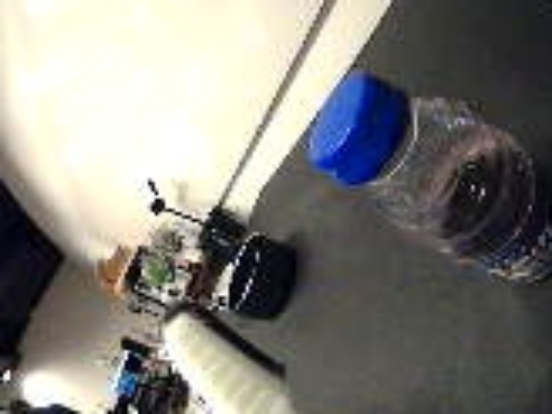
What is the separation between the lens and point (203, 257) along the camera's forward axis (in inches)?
72.16

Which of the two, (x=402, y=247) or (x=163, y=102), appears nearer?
(x=402, y=247)

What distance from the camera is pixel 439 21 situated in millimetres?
305

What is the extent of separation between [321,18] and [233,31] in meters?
0.27

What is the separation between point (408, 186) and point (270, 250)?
1.559ft

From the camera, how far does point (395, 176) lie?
0.08 meters

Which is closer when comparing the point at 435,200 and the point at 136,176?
the point at 435,200

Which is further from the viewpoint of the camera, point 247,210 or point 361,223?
point 247,210

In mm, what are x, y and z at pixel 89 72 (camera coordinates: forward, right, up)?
(864, -858, 586)

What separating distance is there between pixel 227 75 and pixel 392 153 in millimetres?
864

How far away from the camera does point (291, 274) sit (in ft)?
1.80

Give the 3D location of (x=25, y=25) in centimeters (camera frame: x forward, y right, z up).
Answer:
(64.5, -121.9, 81.9)

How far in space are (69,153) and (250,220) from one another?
1441 mm

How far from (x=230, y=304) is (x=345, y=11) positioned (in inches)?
31.93

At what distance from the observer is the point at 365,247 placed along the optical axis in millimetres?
371

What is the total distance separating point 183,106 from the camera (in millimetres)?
945

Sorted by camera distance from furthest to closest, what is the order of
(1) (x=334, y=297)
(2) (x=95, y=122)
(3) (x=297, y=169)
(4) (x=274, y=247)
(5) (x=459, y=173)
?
(2) (x=95, y=122)
(3) (x=297, y=169)
(4) (x=274, y=247)
(1) (x=334, y=297)
(5) (x=459, y=173)

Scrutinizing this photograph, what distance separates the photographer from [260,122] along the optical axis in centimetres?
94.0

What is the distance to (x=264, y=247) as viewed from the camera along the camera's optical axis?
21.36 inches

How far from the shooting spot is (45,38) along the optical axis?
2.344 ft

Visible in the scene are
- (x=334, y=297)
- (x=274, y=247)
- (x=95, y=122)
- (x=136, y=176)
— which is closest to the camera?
(x=334, y=297)

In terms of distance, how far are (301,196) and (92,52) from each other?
1044 millimetres

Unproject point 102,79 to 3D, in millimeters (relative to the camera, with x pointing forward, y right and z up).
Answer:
(886, -783, 551)
